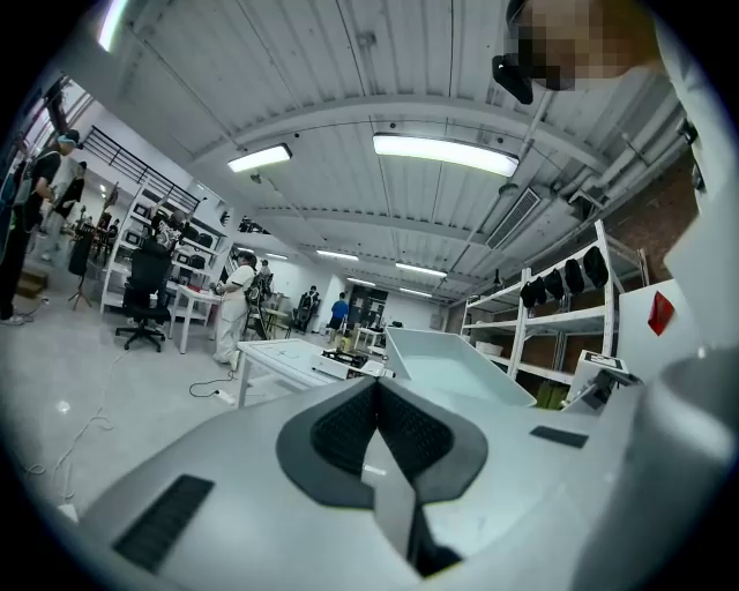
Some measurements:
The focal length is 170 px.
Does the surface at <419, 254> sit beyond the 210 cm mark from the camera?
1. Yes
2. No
1
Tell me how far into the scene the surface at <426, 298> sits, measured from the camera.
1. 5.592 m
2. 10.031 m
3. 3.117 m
1
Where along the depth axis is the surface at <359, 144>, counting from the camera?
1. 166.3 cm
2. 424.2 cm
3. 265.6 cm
1
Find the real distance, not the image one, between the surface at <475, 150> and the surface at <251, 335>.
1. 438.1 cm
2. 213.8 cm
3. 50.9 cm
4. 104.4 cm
1
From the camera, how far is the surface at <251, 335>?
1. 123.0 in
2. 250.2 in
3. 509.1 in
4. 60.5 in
1
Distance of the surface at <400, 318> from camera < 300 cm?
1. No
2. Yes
1
